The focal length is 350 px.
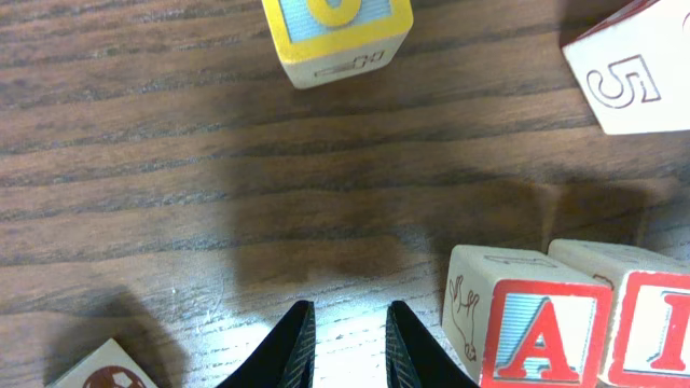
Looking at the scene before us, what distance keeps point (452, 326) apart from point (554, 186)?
54 millimetres

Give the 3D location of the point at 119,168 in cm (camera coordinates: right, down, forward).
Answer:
(-6.8, -0.8, 10.3)

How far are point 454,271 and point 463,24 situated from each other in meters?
0.073

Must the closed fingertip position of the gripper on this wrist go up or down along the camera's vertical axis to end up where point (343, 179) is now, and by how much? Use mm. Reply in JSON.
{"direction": "up", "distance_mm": 38}

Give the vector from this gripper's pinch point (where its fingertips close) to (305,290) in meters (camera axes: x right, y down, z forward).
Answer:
(-0.012, -0.004, 0.015)

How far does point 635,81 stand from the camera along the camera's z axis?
87 millimetres

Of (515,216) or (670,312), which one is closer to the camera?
(670,312)

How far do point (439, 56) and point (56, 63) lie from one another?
0.110 metres

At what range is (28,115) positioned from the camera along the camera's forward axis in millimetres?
100

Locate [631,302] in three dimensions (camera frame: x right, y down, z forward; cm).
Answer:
(6.8, 2.6, 8.3)

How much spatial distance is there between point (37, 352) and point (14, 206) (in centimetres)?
4.6

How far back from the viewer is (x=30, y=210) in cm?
10.3

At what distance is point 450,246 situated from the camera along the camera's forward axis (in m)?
0.110

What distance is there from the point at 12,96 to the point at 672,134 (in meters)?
0.199

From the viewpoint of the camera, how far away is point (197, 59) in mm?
100

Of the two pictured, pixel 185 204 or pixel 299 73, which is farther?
pixel 185 204

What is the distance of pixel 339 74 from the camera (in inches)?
3.79

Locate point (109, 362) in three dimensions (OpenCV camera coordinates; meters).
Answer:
(-0.068, 0.048, 0.100)

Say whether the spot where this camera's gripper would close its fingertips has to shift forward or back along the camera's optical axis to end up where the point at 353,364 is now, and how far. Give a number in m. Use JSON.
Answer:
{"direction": "forward", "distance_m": 0.018}

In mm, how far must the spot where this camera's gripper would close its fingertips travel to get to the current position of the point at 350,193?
36

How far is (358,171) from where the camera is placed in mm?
106

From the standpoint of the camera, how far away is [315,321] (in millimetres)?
111

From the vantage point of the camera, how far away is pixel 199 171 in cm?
10.4

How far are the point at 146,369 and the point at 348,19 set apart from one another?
118mm
